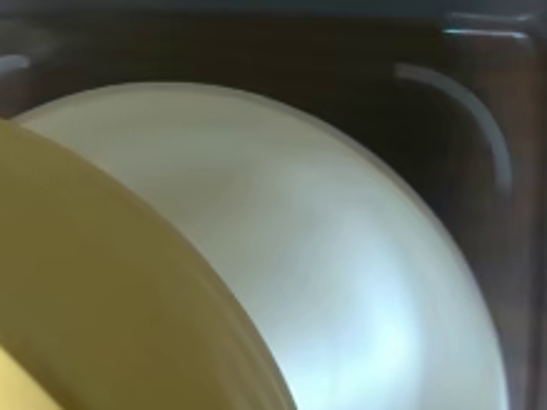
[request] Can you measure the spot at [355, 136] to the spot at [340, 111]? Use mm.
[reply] Around 7 mm.
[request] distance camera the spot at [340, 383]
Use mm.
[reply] Around 139 mm.
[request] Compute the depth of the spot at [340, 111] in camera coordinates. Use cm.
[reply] Around 19.5 cm.
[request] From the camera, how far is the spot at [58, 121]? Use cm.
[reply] Around 14.1 cm.
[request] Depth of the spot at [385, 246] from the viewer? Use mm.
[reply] Around 132 mm.
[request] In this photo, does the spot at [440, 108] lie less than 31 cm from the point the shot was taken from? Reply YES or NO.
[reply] YES.
